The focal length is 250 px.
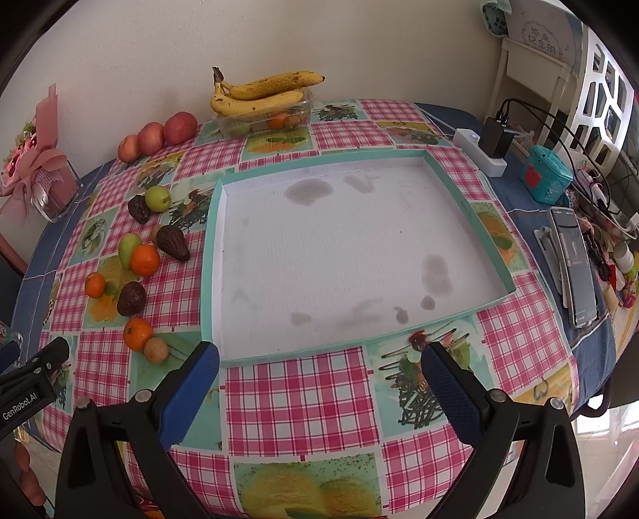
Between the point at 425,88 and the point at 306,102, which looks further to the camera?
the point at 425,88

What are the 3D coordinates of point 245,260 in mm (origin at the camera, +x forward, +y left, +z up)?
(243, 74, 13)

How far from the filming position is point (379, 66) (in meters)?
0.39

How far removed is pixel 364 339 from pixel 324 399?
0.189 ft

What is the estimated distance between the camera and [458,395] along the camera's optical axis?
0.07m

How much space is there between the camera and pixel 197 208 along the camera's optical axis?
0.30m

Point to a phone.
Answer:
[575,264]

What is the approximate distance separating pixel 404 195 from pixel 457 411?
0.26 meters

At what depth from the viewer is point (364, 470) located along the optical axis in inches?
5.49

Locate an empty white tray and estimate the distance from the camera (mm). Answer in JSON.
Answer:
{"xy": [340, 248], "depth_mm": 244}

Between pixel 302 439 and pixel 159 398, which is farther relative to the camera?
pixel 302 439

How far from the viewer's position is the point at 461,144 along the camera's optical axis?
34.5 cm

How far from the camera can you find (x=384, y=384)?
17.9cm

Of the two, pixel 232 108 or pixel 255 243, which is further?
pixel 232 108

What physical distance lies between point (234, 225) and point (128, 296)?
0.481 feet

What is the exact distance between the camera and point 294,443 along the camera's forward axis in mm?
156

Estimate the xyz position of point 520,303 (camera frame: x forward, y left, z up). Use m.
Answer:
(0.202, -0.224, -0.032)

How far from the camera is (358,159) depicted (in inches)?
11.51
